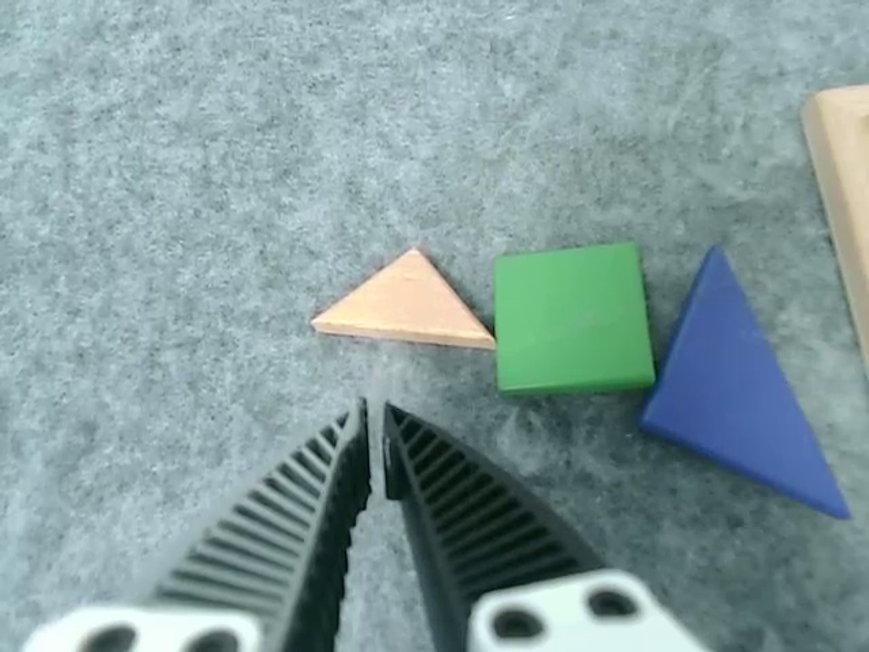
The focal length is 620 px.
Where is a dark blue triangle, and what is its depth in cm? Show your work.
Location: (735, 387)
Edge pixels: (665, 440), (785, 379)
Span in the image = √((785 − 665)² + (440 − 379)²) = 135 px
Real span ≈ 3.2 cm
Depth = focal length × real span ÷ span in the image = 620 × 3.2 ÷ 135 = 14.7 cm
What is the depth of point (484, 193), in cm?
17.8
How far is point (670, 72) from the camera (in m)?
0.179
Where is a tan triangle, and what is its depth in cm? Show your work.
Location: (403, 303)
Edge pixels: (402, 340), (412, 247)
Span in the image = √((412 − 402)² + (340 − 247)²) = 94 px
Real span ≈ 2.7 cm
Depth = focal length × real span ÷ span in the image = 620 × 2.7 ÷ 94 = 17.8 cm
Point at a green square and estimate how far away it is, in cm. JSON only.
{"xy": [572, 319], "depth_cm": 15.1}
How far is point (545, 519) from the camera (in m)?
0.092
